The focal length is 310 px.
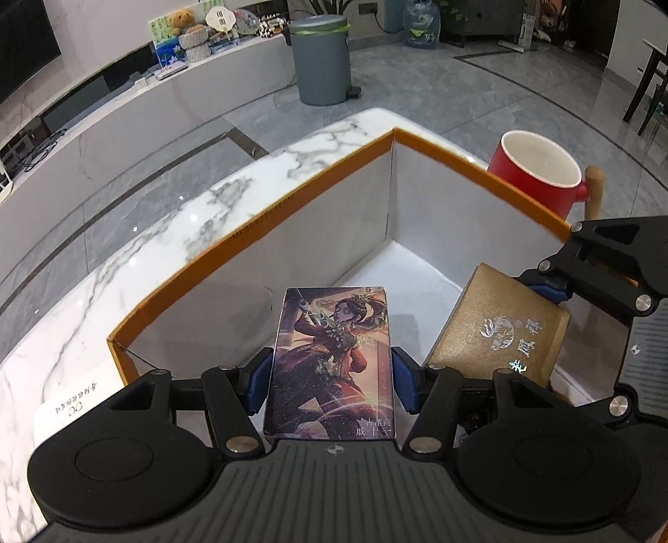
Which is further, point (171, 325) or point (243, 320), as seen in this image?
point (243, 320)

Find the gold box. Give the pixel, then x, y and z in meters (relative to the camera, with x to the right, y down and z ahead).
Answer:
(501, 330), at (0.083, 0.026, 0.136)

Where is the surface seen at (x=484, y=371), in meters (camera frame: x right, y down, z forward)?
(0.071, 0.045, 0.130)

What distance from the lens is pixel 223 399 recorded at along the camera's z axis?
0.253 ft

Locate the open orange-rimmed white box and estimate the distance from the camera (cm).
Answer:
[267,225], 16.5 cm

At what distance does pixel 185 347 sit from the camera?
0.537 ft

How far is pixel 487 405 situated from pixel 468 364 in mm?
57

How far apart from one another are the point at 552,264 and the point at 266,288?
0.548ft

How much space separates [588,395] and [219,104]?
1.623 m

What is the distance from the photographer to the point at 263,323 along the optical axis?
8.28 inches

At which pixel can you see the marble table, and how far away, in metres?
[125,267], 0.293 metres

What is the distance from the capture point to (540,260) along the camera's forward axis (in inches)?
6.59

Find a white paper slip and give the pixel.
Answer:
(71, 407)

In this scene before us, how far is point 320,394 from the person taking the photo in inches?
4.50

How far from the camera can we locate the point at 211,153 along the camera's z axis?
112.6 centimetres

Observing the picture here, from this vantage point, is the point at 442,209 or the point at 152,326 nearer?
the point at 152,326

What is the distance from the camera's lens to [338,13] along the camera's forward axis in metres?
1.247

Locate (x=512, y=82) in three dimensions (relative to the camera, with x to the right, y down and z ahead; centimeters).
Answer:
(111.6, -121.7, 142.5)

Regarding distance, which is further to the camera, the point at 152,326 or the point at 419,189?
the point at 419,189

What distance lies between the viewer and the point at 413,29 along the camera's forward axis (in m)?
1.640

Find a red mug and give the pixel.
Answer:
(539, 175)

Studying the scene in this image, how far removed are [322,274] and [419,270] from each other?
86 mm

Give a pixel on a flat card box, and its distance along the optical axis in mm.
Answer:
(334, 359), 126 mm
